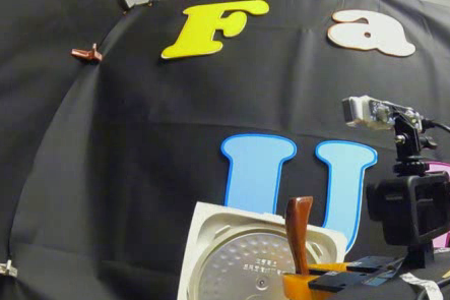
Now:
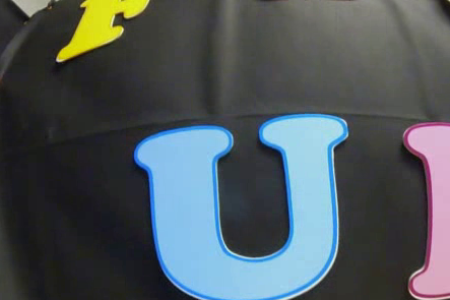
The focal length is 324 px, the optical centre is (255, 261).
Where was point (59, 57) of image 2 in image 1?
[164, 54]
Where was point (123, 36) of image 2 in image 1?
[222, 50]
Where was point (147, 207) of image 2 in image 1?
[223, 188]
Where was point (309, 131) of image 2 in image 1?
[350, 154]
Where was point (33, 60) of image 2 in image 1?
[135, 49]
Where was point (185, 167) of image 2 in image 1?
[258, 163]
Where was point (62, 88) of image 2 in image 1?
[164, 80]
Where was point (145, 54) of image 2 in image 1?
[238, 69]
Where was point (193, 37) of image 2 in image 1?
[279, 67]
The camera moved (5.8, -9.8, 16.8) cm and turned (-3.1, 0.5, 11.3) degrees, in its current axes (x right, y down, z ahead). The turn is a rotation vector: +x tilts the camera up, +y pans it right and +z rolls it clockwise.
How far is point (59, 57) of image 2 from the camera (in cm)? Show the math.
In image 1: (164, 54)
Lens distortion: too large to triangulate
Estimated depth ≈ 49.0 cm
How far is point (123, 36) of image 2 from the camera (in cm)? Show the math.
In image 1: (222, 50)
Lens distortion: too large to triangulate
Estimated depth ≈ 46.6 cm
